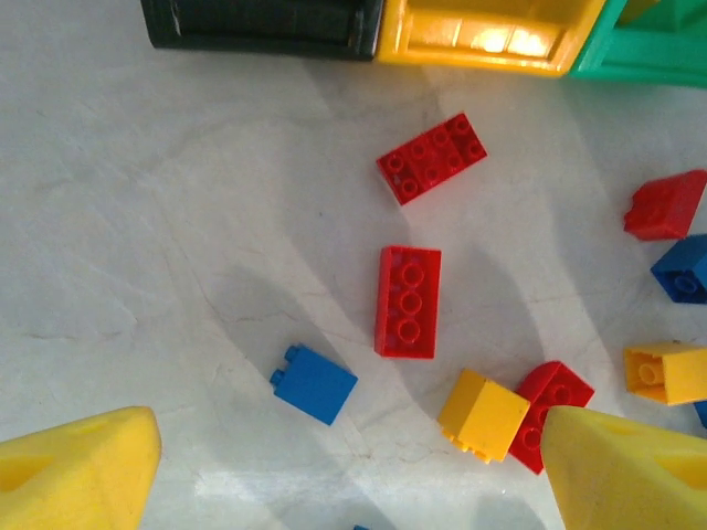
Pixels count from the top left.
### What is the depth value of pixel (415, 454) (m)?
0.271 meters

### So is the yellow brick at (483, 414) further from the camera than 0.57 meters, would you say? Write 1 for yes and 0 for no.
0

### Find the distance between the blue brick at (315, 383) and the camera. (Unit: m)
0.246 meters

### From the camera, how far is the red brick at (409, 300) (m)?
0.253 meters

